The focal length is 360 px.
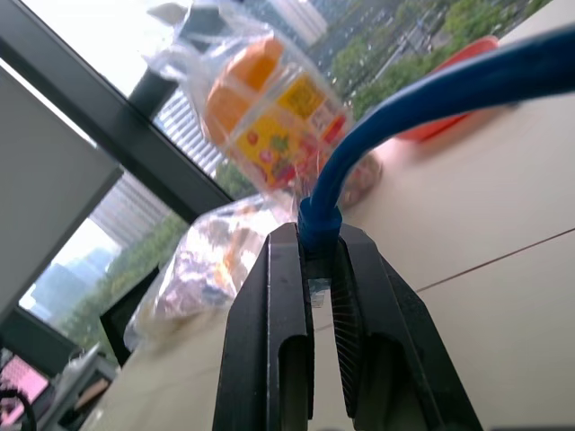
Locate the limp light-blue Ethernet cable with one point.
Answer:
(422, 94)

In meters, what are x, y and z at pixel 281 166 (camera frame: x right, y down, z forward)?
(-0.002, -0.055, 0.393)

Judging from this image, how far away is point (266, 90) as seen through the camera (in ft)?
1.20

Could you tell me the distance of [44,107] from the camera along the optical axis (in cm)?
101.2

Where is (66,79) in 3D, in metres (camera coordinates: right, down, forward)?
(-0.662, -0.416, 1.063)

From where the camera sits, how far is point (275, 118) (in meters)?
0.37

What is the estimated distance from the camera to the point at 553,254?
0.625 feet

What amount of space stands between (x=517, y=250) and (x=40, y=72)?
126.3 cm

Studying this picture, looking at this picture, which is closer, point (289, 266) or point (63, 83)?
point (289, 266)

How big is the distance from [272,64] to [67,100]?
3.181 ft

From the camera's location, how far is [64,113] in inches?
42.79

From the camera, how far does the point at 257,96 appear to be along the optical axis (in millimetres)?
369

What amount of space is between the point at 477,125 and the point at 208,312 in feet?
1.38

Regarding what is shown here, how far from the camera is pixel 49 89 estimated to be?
3.454 feet

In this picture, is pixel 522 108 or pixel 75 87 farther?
pixel 75 87

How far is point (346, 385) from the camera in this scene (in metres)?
0.07

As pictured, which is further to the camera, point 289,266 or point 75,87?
point 75,87

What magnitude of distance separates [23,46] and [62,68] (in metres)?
0.10
